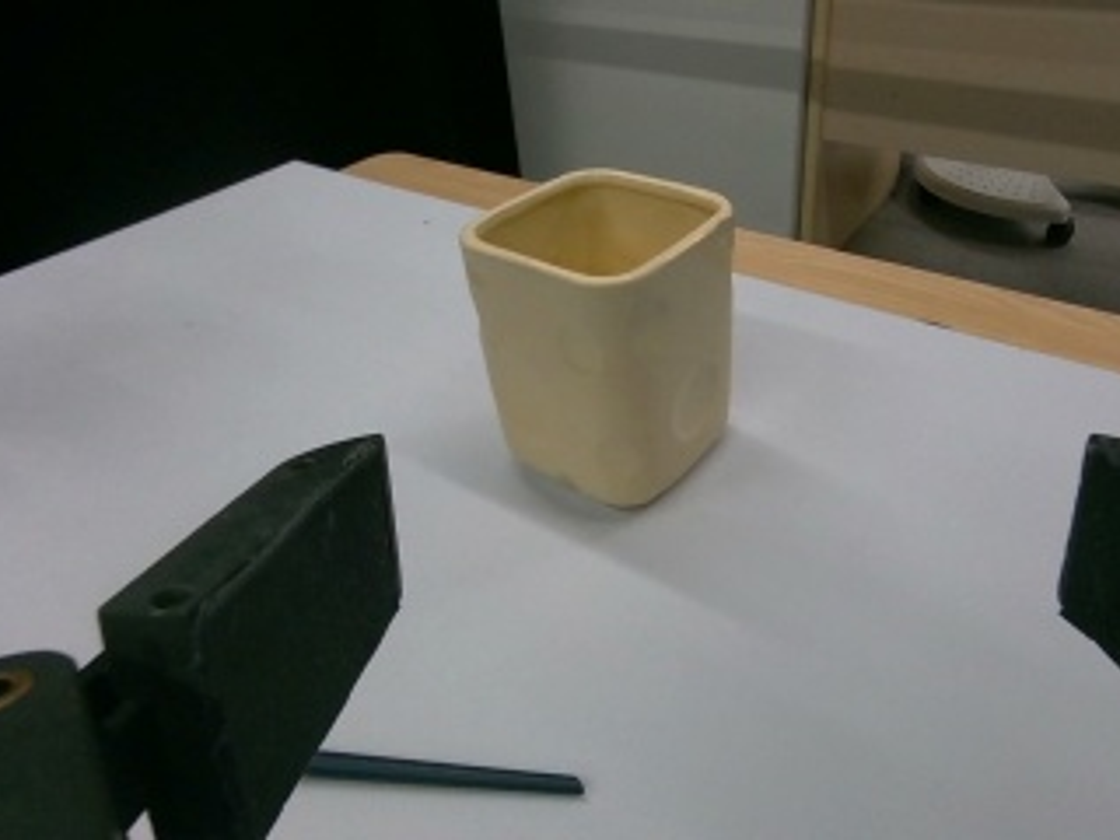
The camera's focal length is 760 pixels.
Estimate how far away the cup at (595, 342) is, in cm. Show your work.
Real size ≈ 13.2 cm
Opposite edges: (592, 494), (600, 169)
Size in pixels = √((600 - 592)² + (494 - 169)²) = 325 px
Distance from the camera = focal length · real size / size in pixels = 760 · 13.2 / 325 = 30.9 cm
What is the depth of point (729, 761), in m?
0.23
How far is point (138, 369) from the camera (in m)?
0.41
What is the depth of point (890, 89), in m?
1.34
